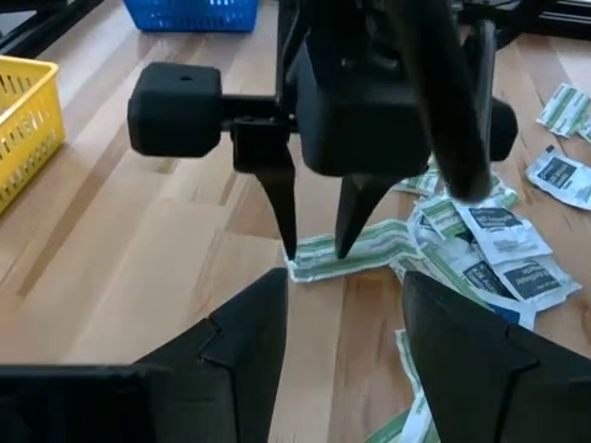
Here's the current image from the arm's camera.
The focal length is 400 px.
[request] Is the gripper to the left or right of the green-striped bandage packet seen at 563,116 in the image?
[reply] Left.
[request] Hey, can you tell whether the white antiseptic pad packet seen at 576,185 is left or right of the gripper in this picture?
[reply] Right.
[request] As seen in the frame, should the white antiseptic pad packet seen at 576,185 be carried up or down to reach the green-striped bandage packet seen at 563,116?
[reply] Up.
